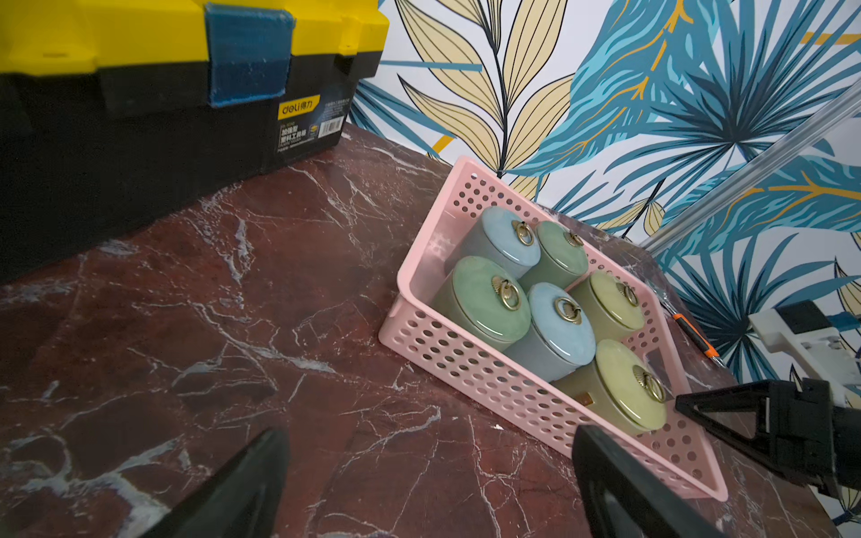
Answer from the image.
need to line the fingers up with the green canister located at column 480, row 297, which way, left or right?
1. left
2. right
-> 2
What's the camera depth reading for the green canister located at column 480, row 297?
1. 0.457 meters
2. 0.255 meters
-> 2
Give the depth of the pink basket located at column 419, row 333 relative to the camera.
1. 0.411 meters
2. 0.248 meters
-> 2
fingertips—the yellow-green canister located at column 614, row 385 distance?
1. 1.010 meters
2. 0.494 meters
3. 0.118 meters
4. 0.242 meters
-> 4
Left/right offset of the pink basket with respect to the end effector?
-> 0.008 meters to the left
